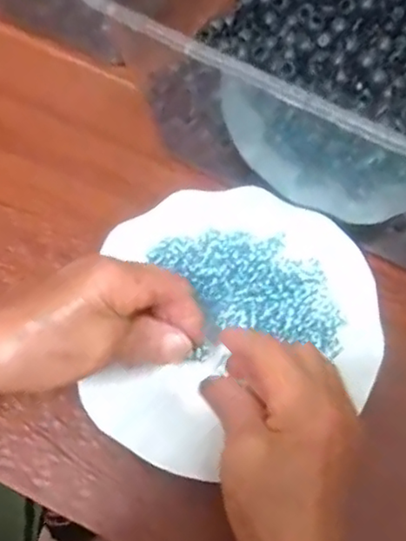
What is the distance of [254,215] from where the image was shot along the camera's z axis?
41.6 cm

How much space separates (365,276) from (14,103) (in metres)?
0.283

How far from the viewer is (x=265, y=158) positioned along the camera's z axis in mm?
411

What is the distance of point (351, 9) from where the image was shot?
47.4 cm

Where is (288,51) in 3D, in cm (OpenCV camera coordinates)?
(6.3, -15.5, 47.0)

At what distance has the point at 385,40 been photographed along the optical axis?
1.501 ft

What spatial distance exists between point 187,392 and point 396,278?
0.535ft

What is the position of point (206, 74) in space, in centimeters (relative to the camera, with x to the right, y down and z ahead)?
(0.4, -12.7, 43.2)

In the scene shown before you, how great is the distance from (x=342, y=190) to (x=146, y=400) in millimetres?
182

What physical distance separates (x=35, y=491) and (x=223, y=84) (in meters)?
0.285

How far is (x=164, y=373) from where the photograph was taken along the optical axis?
384 mm

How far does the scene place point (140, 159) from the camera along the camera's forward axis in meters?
0.480

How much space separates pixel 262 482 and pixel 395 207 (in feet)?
0.686

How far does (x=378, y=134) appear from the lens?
0.297m

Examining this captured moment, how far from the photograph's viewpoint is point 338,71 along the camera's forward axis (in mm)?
440

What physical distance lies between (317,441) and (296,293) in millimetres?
142

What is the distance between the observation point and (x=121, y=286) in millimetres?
314

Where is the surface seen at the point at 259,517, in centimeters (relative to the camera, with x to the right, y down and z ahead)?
(2.5, 11.0, 26.9)
